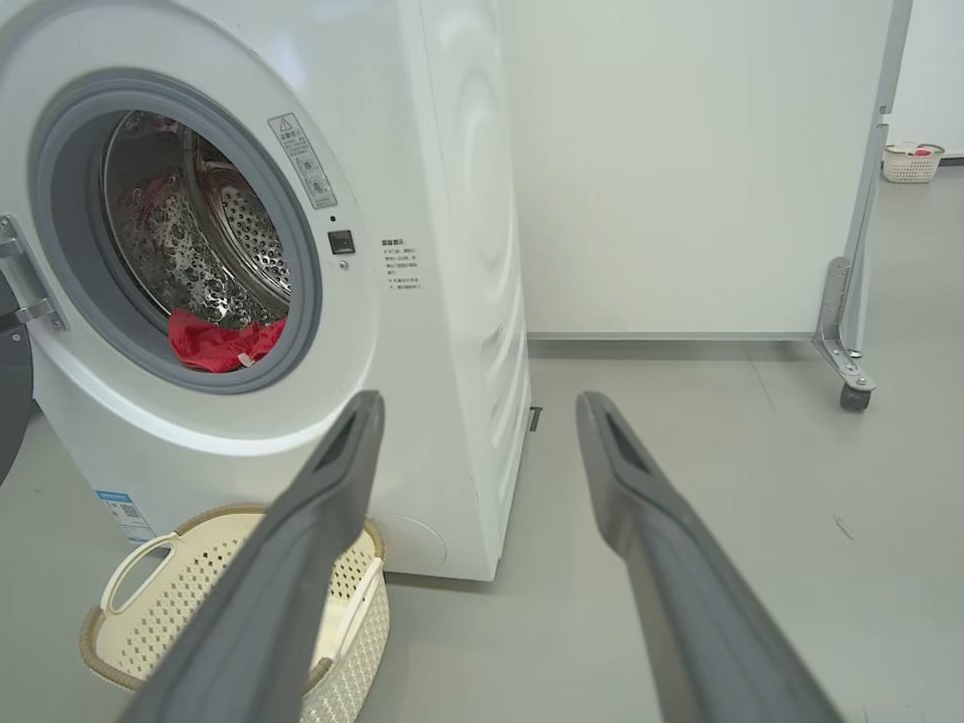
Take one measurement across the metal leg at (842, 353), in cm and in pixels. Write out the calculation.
Physical size ~ 24.4 cm
Endpoints: (827, 276), (853, 409)
Size in pixels = sqrt((853 - 827)**2 + (409 - 276)**2) = 136 px
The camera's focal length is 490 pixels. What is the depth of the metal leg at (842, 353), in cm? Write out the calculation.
Depth = focal length * physical size / size in pixels = 490 * 24.4 / 136 = 87.9 cm
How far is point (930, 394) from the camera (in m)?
0.835
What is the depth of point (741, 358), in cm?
102.3
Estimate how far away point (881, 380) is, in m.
0.892
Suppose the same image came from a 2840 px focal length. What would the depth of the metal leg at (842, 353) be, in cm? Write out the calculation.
Depth = focal length * physical size / size in pixels = 2840 * 24.4 / 136 = 509.5 cm
